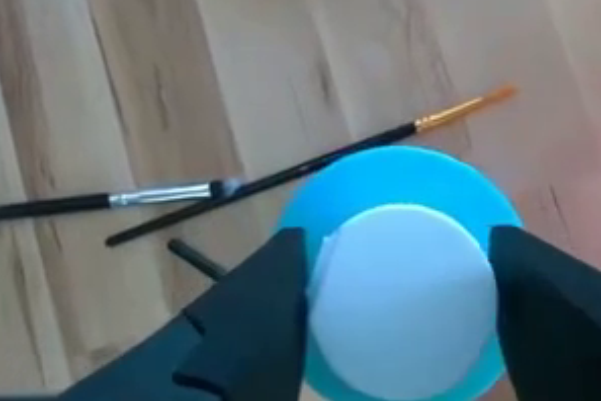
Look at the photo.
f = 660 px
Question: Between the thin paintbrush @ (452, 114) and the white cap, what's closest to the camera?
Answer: the white cap

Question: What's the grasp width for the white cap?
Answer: 1.0 inches

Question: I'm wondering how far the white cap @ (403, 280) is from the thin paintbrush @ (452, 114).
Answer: 6.7 inches

